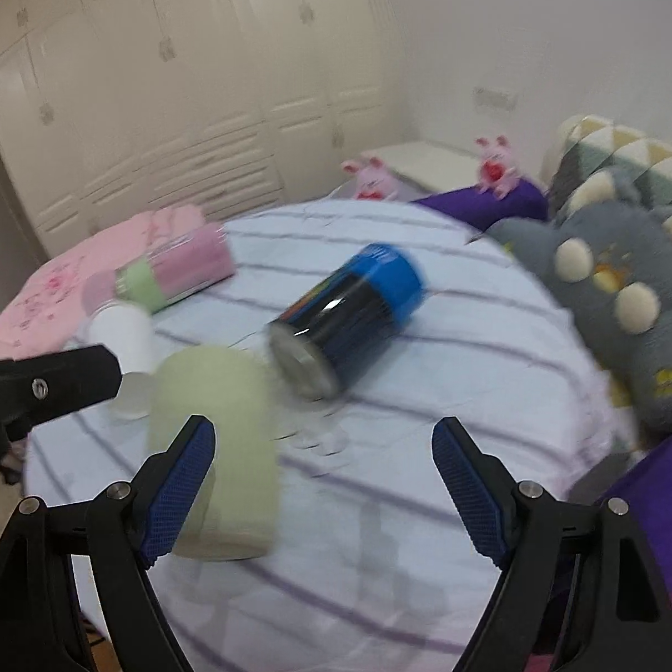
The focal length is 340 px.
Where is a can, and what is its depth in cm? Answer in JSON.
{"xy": [335, 331], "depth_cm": 20.0}
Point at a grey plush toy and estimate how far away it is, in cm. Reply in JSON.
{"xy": [591, 259], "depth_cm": 51.4}
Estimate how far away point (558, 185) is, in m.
0.668
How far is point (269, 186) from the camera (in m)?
1.888
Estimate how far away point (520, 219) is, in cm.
67.8
